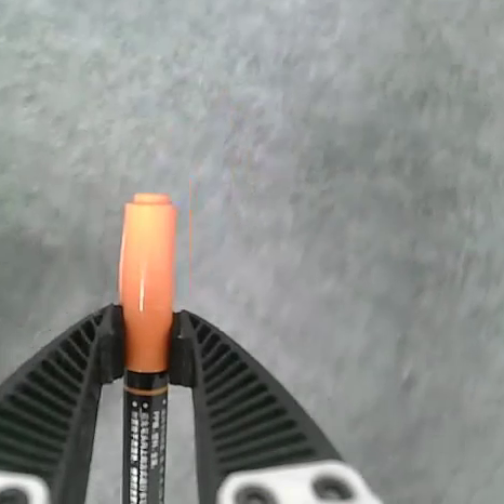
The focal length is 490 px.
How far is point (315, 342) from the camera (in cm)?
26.9
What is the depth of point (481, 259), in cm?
27.0
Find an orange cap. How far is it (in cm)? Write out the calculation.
Pixel: (146, 261)
Edge pixels: (145, 371), (148, 194)
Size in the image = sqrt((148 - 145)**2 + (371 - 194)**2) = 177 px
Actual size ~ 4.5 cm
Depth = focal length * actual size / size in the image = 490 * 4.5 / 177 = 12.5 cm
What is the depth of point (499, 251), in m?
0.270
